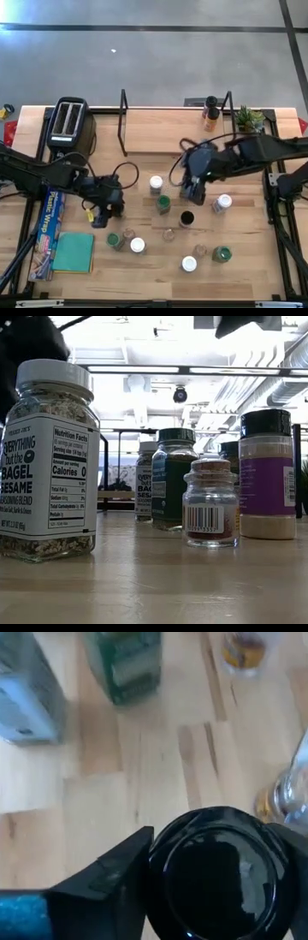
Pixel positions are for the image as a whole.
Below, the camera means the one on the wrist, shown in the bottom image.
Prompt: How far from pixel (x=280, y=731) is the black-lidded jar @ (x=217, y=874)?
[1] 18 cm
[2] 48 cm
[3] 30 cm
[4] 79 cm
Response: [1]

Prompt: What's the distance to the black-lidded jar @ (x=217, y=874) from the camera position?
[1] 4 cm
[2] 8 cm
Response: [2]

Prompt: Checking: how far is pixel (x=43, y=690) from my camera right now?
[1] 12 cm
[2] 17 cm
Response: [2]

